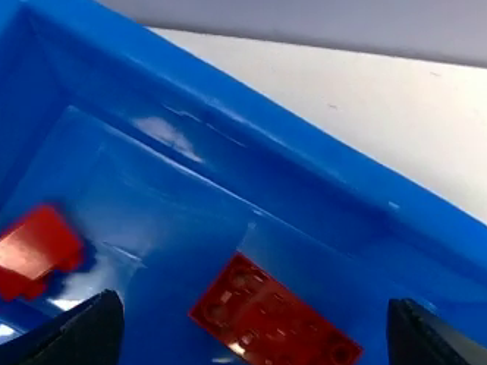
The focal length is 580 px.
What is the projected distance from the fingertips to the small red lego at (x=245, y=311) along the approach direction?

0.037m.

